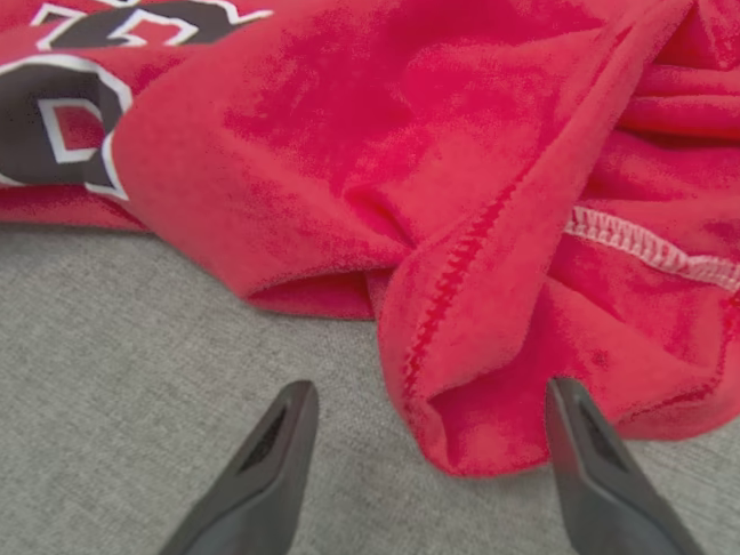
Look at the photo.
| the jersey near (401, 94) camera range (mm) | 139 |
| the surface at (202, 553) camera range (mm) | 67 |
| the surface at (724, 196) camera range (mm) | 123 |
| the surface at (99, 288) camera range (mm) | 153 |
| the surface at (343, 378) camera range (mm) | 128 |
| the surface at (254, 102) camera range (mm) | 121 |
